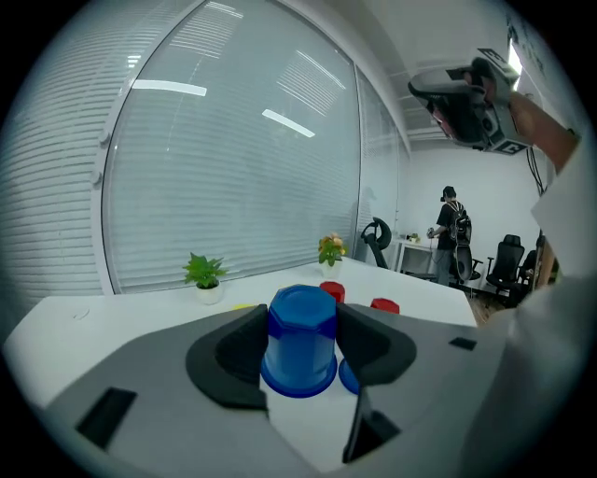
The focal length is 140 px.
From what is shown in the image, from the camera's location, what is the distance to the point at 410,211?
2.31 metres

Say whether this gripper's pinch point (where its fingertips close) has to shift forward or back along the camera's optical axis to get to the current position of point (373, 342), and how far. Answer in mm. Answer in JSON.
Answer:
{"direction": "back", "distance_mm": 45}

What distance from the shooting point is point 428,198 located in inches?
82.32

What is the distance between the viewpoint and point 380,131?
1.01 meters

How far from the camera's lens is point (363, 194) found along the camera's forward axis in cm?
86.6

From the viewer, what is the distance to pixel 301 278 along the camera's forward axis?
45.5 centimetres

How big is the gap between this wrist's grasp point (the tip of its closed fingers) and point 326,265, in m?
0.35

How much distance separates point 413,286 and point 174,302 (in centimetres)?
72.0

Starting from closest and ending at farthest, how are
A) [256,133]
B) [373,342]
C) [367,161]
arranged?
[373,342]
[256,133]
[367,161]

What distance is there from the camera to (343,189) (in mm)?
732

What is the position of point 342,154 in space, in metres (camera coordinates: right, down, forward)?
(0.236, -0.451, 0.685)

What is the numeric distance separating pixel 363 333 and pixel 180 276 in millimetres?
439

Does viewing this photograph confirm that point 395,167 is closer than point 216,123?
No

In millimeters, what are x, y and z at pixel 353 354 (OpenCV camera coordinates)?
(34, 74, 71)

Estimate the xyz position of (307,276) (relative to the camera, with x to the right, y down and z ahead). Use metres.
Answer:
(0.027, 0.138, 0.477)

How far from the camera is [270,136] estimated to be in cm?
41.9

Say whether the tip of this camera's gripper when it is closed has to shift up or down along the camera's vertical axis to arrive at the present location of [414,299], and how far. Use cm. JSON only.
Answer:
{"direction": "down", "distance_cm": 13.4}

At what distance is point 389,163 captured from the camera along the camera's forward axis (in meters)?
1.21

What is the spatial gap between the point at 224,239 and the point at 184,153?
0.851 ft

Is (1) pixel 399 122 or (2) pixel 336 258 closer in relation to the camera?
(2) pixel 336 258

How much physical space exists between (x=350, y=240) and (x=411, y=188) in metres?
2.56

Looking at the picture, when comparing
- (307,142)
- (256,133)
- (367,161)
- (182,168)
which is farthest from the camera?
(367,161)

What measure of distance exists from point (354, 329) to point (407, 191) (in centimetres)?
274.5

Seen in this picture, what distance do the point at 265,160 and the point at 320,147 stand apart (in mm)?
300

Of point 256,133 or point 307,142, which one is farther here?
point 307,142

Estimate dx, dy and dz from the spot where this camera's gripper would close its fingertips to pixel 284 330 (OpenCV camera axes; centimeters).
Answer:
(-1.6, 0.1, -3.6)

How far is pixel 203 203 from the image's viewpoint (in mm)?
328
